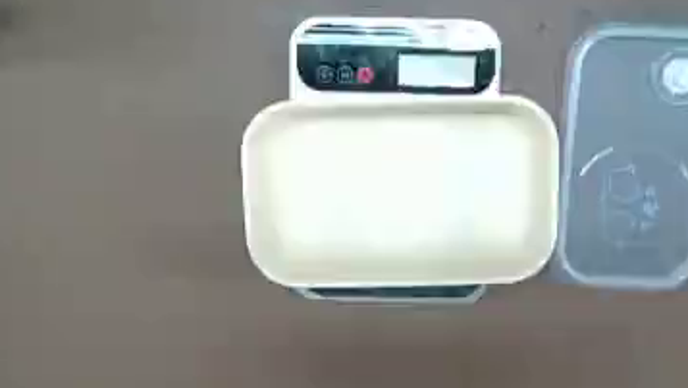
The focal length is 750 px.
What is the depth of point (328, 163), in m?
0.521
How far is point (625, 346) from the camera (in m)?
0.587
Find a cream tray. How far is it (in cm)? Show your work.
Pixel: (401, 184)
Edges: (243, 192), (557, 192)
Apparent size = 557 - 243 = 314 px
Real size ~ 19.9 cm
Distance = focal length * real size / apparent size = 750 * 19.9 / 314 = 47.5 cm
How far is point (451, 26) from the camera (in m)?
0.524
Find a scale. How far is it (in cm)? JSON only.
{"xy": [397, 72], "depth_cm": 52.7}
